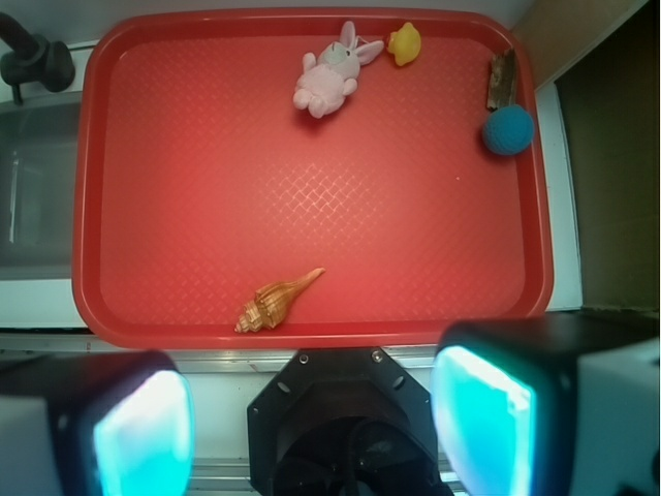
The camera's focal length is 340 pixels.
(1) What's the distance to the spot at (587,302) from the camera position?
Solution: Measured from the camera, the spot at (587,302) is 29.1 cm away.
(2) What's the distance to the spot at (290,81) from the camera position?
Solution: Measured from the camera, the spot at (290,81) is 30.5 cm away.
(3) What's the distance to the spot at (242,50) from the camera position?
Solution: Measured from the camera, the spot at (242,50) is 30.6 cm away.
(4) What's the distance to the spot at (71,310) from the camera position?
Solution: Measured from the camera, the spot at (71,310) is 28.6 cm away.
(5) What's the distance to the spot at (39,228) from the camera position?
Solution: Measured from the camera, the spot at (39,228) is 29.2 cm away.
